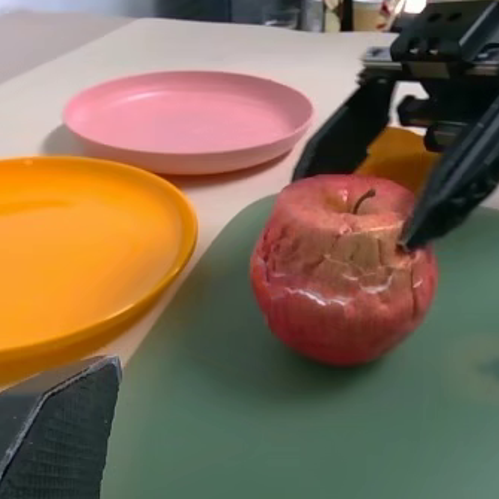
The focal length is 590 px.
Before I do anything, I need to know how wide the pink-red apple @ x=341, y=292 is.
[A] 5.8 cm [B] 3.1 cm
[A] 5.8 cm
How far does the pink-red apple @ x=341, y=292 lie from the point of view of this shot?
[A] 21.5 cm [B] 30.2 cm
[A] 21.5 cm
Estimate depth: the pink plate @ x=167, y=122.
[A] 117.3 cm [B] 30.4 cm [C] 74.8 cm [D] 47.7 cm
[D] 47.7 cm
